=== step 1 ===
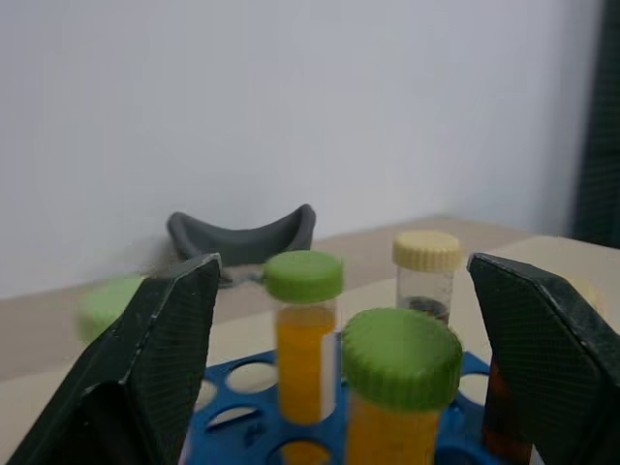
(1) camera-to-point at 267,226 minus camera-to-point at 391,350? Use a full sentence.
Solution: Relative to the camera, the point at 267,226 is deeper than the point at 391,350 by 42.8 cm.
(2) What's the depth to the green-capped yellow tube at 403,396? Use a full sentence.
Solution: The camera sees the green-capped yellow tube at 403,396 at a depth of 9.6 cm.
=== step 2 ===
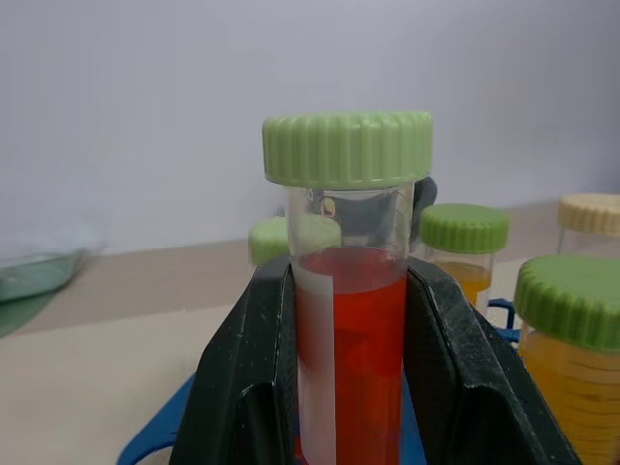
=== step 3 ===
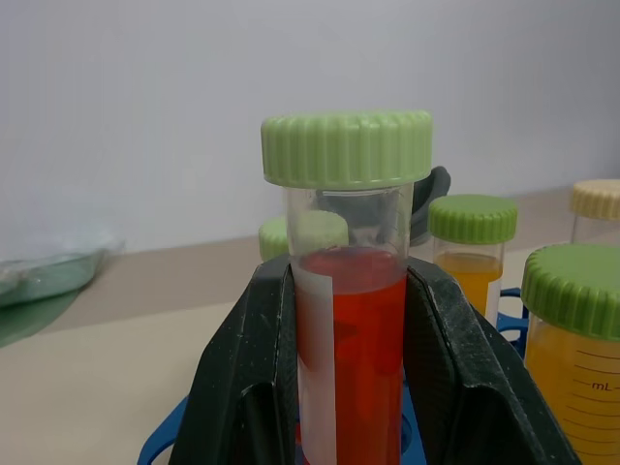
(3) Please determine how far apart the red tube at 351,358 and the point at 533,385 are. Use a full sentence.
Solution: The segment joining the red tube at 351,358 and the point at 533,385 has a length of 3.3 cm.
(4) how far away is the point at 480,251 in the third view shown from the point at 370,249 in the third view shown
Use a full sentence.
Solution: The direct distance between the point at 370,249 in the third view shown and the point at 480,251 in the third view shown works out to 9.8 cm.
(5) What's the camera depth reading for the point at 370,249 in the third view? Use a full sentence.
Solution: The range from the camera to the point at 370,249 in the third view is 7.2 cm.
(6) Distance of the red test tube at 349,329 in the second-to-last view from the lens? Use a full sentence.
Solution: The camera depth at the red test tube at 349,329 in the second-to-last view is 7.6 cm.
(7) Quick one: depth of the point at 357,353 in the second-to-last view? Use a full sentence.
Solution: As far as I can tell, the point at 357,353 in the second-to-last view is 7.7 cm from the camera.
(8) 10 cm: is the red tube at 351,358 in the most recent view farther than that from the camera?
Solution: No
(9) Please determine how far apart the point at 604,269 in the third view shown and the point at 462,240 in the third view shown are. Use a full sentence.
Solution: The straight-line distance between the point at 604,269 in the third view shown and the point at 462,240 in the third view shown is 5.5 cm.
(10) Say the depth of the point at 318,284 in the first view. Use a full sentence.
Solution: The distance between the lens and the point at 318,284 in the first view is 15.7 cm.
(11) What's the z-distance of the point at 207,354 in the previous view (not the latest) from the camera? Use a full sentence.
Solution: As far as I can tell, the point at 207,354 in the previous view (not the latest) is 6.3 cm from the camera.
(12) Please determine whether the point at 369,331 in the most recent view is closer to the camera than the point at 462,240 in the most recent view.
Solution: Yes
